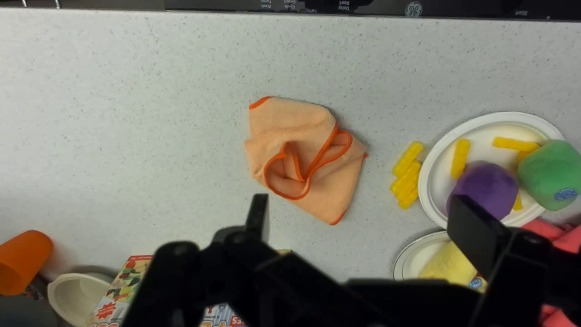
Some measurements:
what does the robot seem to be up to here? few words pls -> possibly picking up or folding a cloth
How wide does the orange towel located at (312, 150) measure? Reply in plain English. -> About 16.6 cm.
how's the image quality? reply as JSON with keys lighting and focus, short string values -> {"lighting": "fairly even indoor light, gripper very dark", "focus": "slightly soft"}
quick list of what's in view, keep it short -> orange cloth, white plates, purple, green and yellow toys, yellow sticks, orange cup, white bowl, printed box, gripper
